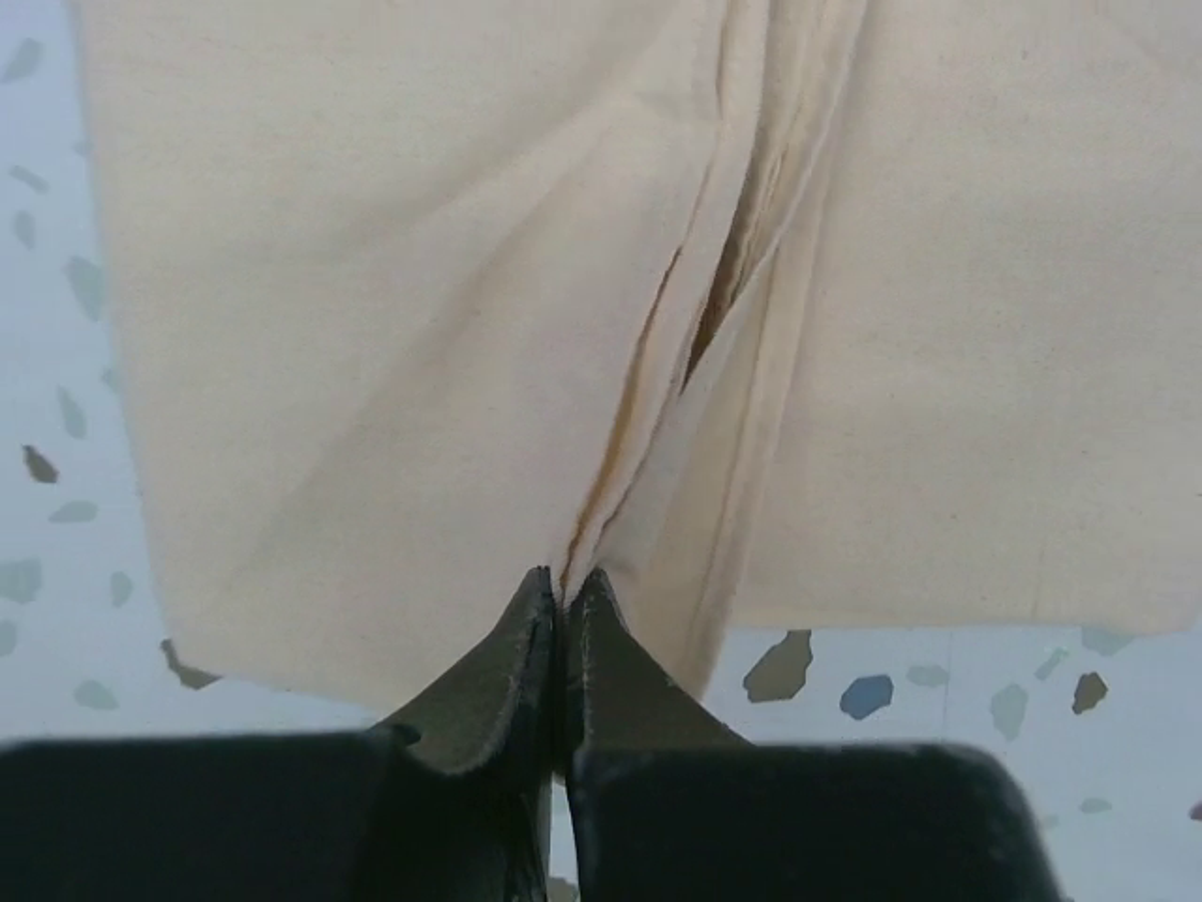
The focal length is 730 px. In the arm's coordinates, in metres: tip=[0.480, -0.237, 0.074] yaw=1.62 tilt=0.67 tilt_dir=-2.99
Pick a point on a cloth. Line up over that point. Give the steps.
Cloth: at (782, 311)
Spot straight below the gripper: (592, 525)
Gap right in the image ≈ 0.046 m
Gap up in the image ≈ 0.054 m
Image right, in the arm's axes = (cos(yaw), sin(yaw)) = (cos(1.62), sin(1.62)) = (-0.049, 0.999)
Image up, in the arm's axes = (-sin(yaw), cos(yaw)) = (-0.999, -0.049)
Move = gap right × image right + gap up × image up = 0.046 × (-0.049, 0.999) + 0.054 × (-0.999, -0.049) = (-0.056, 0.043) m
Goal = tip + move = (0.480, -0.237) + (-0.056, 0.043) = (0.424, -0.194) m
Distance to move = √((-0.056)² + 0.043²) = 0.071 m
Lined up before the move (within 0.02 m)? 0.071 ≥ 0.02, so no
